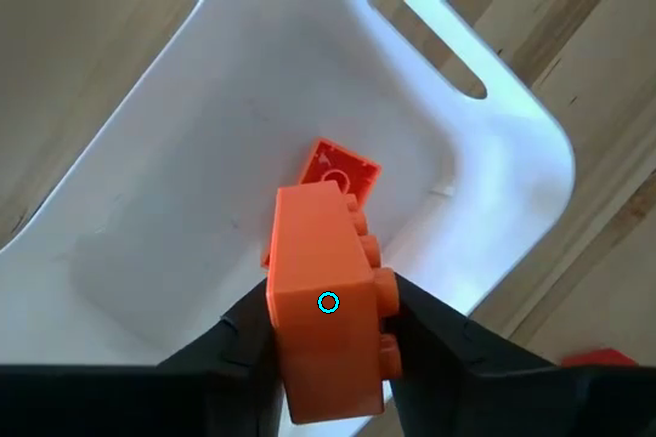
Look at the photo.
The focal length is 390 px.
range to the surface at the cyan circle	7 centimeters
